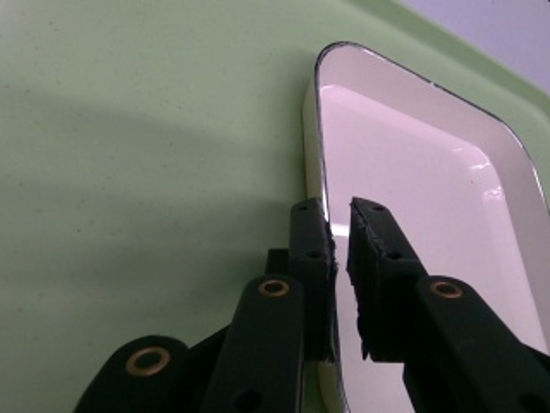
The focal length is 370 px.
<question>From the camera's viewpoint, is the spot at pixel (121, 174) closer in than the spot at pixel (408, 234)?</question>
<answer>yes</answer>
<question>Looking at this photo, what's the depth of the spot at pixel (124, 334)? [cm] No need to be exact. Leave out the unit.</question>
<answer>9</answer>
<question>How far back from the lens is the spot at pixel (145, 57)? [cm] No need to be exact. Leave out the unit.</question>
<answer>12</answer>
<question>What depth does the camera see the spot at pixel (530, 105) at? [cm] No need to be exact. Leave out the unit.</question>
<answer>28</answer>
